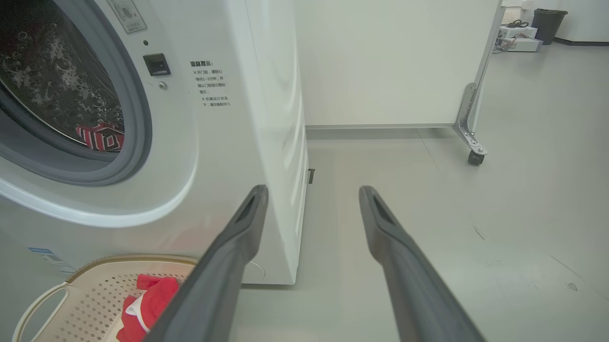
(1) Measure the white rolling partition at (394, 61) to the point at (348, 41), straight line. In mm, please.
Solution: about 161 mm
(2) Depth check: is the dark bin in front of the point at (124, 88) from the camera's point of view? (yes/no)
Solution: no
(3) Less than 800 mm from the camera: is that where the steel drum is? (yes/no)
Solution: yes
